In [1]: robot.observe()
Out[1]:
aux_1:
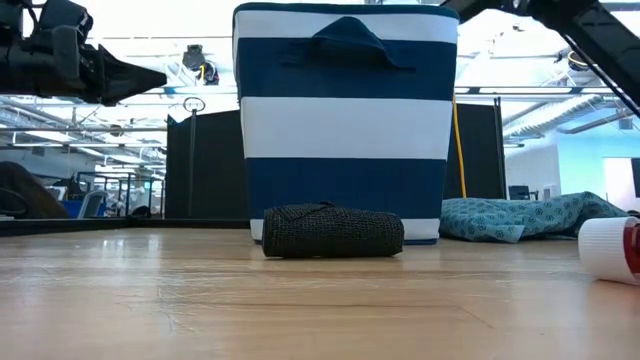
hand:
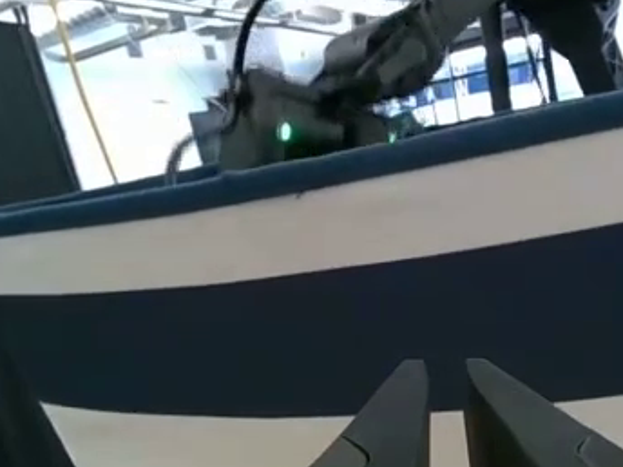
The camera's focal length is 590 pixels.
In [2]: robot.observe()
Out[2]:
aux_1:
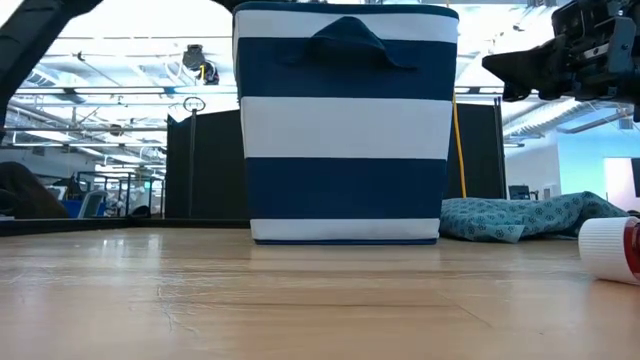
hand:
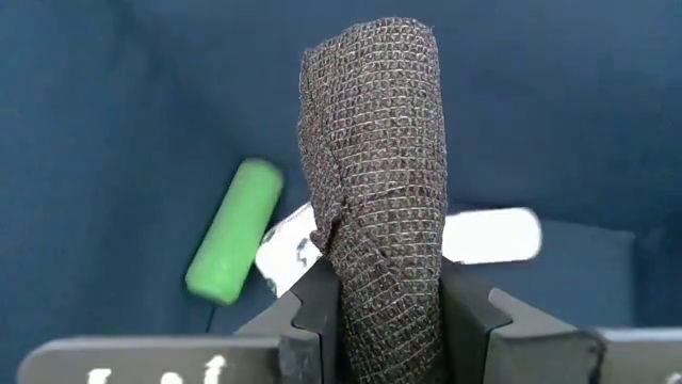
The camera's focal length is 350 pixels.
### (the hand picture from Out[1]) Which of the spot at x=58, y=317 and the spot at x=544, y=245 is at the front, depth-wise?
The spot at x=544, y=245 is closest.

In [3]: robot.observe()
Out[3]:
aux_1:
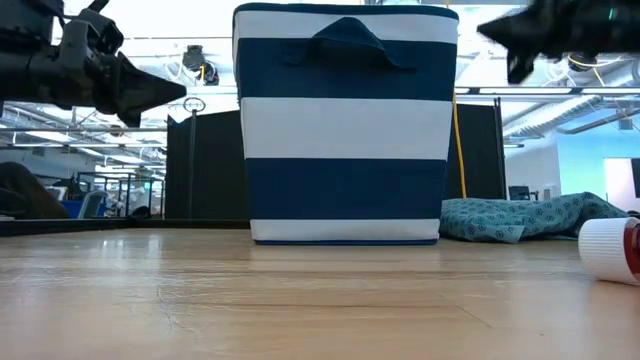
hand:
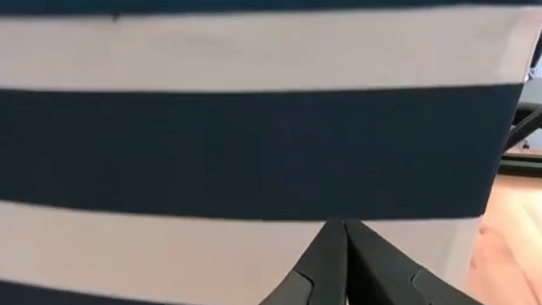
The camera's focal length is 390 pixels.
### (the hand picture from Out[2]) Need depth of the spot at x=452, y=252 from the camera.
The depth is 9.5in.

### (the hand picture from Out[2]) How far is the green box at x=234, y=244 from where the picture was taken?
It's about 8.4in away.

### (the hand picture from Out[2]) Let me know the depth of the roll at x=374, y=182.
Somewhere near 3.1in.

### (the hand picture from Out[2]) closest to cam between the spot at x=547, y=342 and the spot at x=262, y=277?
The spot at x=547, y=342 is nearer.

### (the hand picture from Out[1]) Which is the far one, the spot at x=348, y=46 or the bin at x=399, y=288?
The spot at x=348, y=46 is deeper.

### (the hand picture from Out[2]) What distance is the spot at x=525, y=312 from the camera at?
The depth is 2.5in.

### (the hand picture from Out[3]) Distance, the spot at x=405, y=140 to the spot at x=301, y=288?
Somewhere around 4.3in.

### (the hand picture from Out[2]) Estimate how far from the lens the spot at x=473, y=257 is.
The camera is 9.5in from the spot at x=473, y=257.

